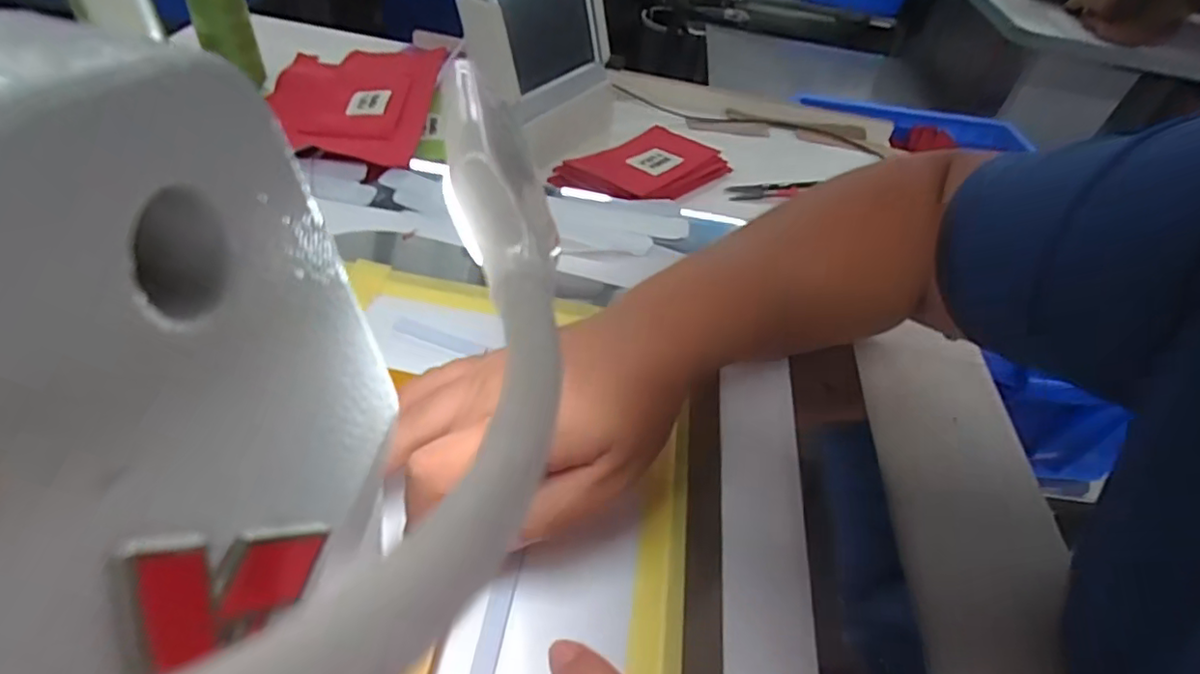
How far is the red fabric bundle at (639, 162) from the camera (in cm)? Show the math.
Edges: (549, 181), (730, 168)
Actual size ≈ 17.5 cm
Size in the image = √((730 − 549)² + (181 − 168)²) = 181 px
Focal length ≈ 610 px
Distance from the camera = focal length × actual size ÷ size in the image = 610 × 17.5 ÷ 181 = 59.0 cm
